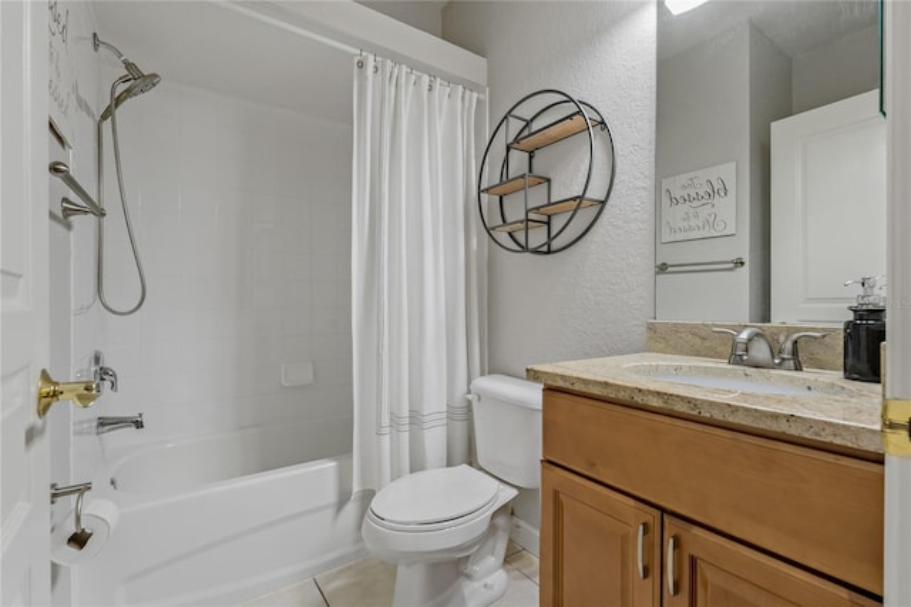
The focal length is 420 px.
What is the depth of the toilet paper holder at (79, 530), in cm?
84.3
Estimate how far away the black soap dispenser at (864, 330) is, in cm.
89.3
